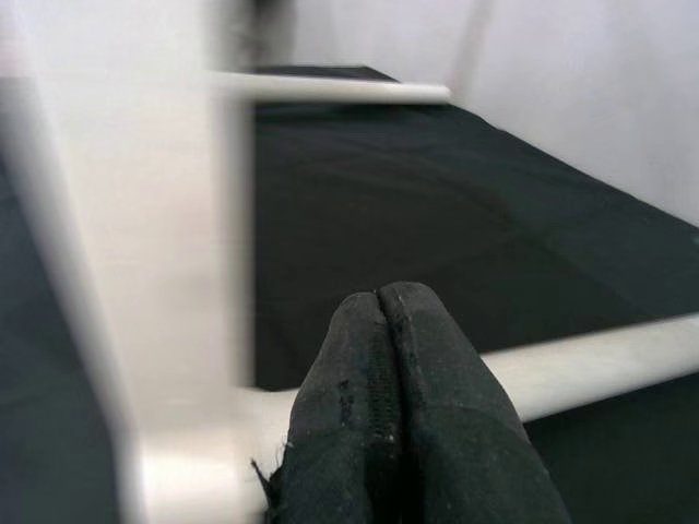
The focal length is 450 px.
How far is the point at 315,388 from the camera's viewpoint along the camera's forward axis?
68mm

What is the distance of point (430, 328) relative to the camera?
75 millimetres

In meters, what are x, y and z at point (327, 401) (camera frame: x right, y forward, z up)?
(-0.005, 0.064, -0.019)

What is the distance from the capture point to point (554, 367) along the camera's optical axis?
230 millimetres

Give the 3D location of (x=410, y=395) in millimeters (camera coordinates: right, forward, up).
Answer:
(7, 65, -19)

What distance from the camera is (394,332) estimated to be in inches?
3.02

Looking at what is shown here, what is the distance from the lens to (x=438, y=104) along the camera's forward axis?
0.764m

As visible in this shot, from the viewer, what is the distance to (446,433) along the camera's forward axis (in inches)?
2.32

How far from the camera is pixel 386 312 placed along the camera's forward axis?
0.084m

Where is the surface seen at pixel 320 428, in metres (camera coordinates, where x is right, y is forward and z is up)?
(-0.006, 0.061, -0.022)

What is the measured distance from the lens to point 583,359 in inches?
9.38

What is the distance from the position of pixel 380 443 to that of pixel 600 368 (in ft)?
0.724

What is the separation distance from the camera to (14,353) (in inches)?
7.76
